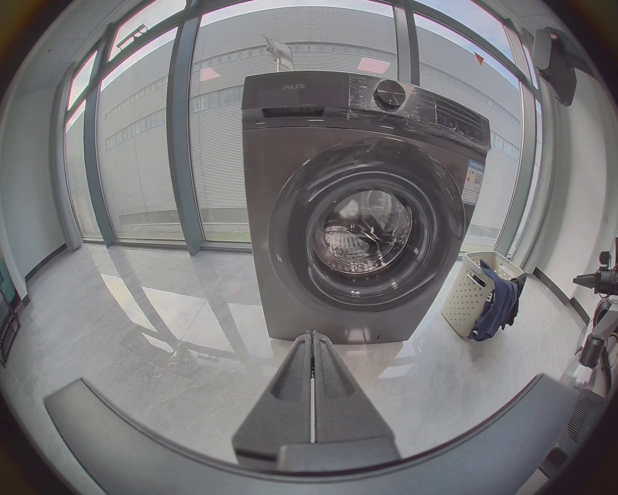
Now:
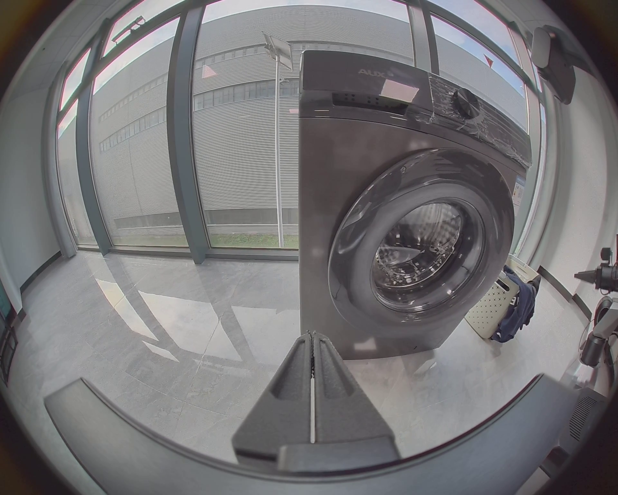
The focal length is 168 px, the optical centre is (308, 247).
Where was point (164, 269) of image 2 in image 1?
[162, 259]
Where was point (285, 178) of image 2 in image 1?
hidden
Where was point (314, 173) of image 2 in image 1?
[257, 172]
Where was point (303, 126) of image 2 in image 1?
[246, 137]
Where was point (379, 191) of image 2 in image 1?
[302, 183]
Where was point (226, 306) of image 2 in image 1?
[214, 291]
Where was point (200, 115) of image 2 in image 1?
[196, 119]
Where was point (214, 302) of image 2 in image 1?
[204, 287]
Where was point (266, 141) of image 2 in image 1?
hidden
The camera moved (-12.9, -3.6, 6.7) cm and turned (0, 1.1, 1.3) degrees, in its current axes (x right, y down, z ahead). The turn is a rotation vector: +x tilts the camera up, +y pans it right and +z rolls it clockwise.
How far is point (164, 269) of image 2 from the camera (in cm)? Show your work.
Match in image 1: (162, 259)
Lens distortion: too large to triangulate
Depth ≈ 99.4 cm
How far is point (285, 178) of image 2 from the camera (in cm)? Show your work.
Match in image 1: hidden, so can't triangulate
Depth ≈ 95.8 cm
